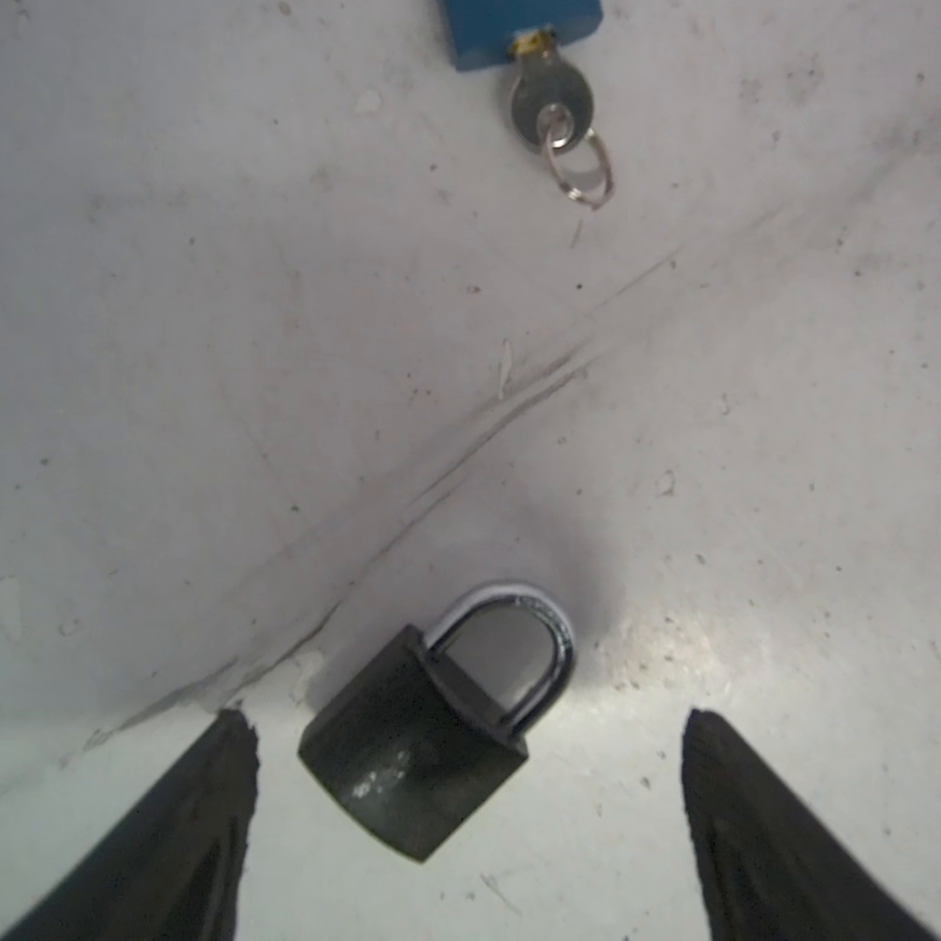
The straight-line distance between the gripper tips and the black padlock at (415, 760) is 1.6 centimetres.
